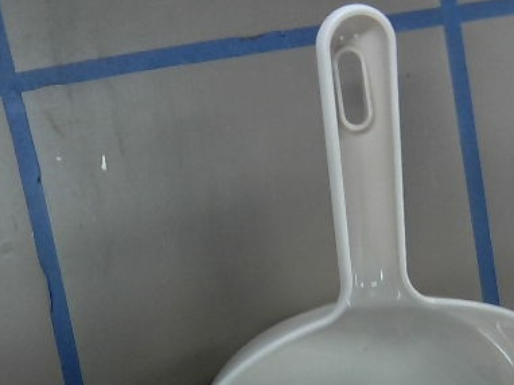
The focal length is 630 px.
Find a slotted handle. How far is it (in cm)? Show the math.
Pixel: (372, 198)
Opposite edges: (352, 5), (378, 301)
Span in the image = √((378 − 352)² + (301 − 5)²) = 297 px
Actual span ≈ 14.8 cm
Distance = focal length × actual span ÷ span in the image = 630 × 14.8 ÷ 297 = 31.4 cm
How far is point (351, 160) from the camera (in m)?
0.289
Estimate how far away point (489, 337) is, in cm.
35.9
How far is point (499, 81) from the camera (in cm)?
35.0
